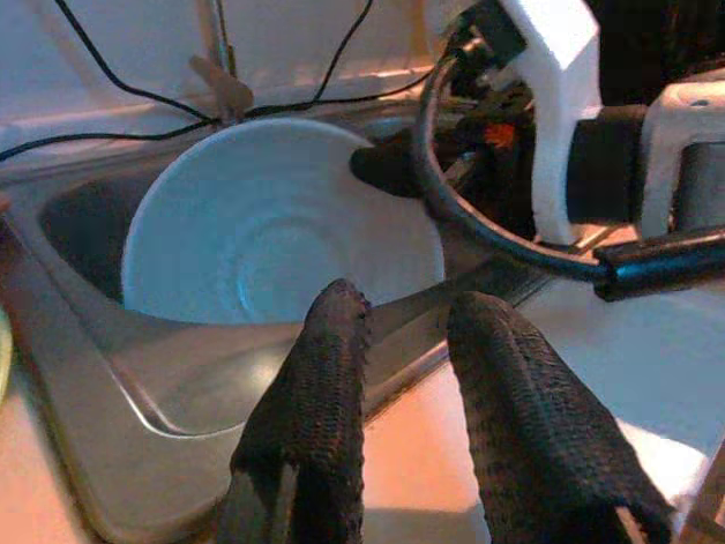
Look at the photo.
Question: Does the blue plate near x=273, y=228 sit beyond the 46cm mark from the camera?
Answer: no

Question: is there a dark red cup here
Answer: no

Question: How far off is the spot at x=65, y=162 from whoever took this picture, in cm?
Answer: 43.9

